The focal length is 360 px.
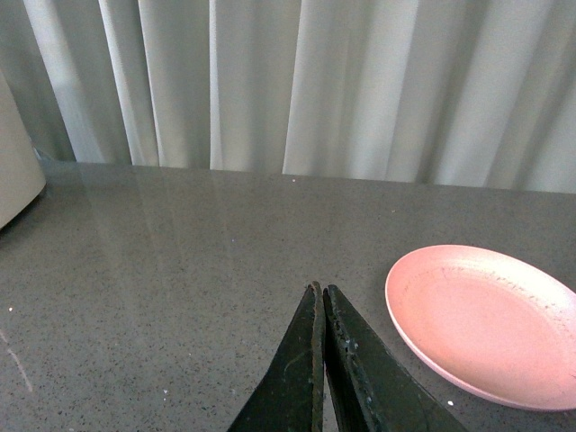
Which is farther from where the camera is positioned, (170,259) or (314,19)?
(314,19)

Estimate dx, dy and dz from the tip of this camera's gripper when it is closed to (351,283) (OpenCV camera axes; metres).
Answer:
(0.073, 0.057, 0.356)

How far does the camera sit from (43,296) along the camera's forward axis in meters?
0.434

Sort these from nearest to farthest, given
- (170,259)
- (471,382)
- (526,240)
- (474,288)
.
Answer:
(471,382) < (474,288) < (170,259) < (526,240)

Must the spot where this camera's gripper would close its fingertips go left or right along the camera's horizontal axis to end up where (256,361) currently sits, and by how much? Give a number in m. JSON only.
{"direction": "left", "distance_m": 0.039}

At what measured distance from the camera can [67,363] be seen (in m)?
0.353

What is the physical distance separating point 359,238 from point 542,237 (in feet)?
0.938

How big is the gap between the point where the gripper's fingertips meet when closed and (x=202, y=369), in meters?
0.290

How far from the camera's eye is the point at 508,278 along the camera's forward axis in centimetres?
45.5

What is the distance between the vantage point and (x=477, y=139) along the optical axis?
65.2cm

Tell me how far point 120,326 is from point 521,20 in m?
0.702

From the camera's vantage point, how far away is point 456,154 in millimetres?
679

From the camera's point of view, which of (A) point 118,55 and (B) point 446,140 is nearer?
(A) point 118,55

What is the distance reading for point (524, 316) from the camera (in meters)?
0.407

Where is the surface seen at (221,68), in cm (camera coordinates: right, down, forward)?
(-11.1, -26.0, 61.0)

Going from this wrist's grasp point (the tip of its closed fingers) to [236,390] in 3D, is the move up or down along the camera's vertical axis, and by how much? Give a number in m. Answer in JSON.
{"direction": "down", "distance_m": 0.135}

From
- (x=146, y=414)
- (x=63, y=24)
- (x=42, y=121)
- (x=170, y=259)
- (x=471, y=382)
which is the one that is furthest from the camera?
(x=42, y=121)

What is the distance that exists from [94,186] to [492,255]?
0.692m

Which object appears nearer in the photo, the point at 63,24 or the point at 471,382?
the point at 471,382

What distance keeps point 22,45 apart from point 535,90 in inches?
36.64

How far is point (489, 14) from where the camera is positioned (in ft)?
1.823

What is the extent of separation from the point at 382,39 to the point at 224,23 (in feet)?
0.851

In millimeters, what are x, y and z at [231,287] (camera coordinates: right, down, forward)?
(-69, 83, 450)

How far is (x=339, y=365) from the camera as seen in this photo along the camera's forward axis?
0.256ft

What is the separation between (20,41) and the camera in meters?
0.665

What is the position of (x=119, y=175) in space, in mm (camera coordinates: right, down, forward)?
(-347, -95, 739)

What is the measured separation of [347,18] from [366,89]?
0.120 meters
